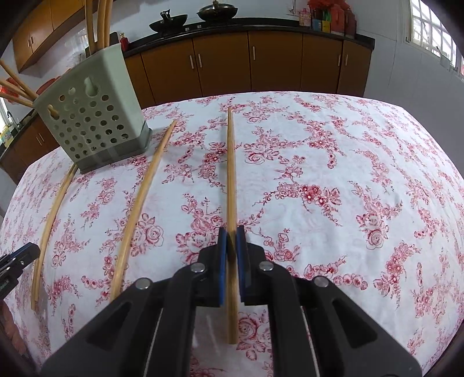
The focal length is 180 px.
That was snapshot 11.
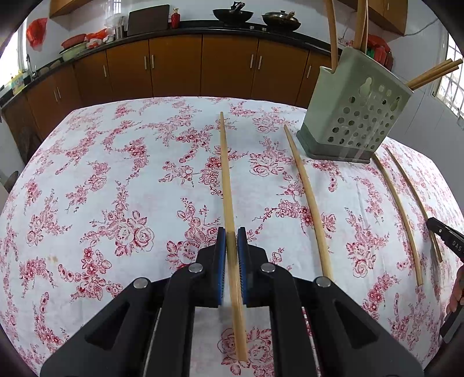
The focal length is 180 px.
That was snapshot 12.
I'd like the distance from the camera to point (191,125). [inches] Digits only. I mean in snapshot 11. 9.3
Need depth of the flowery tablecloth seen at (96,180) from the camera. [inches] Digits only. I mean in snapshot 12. 5.9
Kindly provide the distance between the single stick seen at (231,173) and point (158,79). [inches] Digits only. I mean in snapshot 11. 51.1
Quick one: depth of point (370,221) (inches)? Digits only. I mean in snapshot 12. 5.9
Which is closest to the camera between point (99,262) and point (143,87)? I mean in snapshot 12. point (99,262)
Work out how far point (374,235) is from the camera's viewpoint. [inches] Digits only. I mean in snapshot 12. 5.5
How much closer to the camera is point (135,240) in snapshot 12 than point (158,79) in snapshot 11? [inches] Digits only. 36.5
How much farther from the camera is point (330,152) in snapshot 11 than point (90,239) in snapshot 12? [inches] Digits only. 2.8
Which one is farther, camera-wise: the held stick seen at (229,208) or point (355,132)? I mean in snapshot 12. point (355,132)
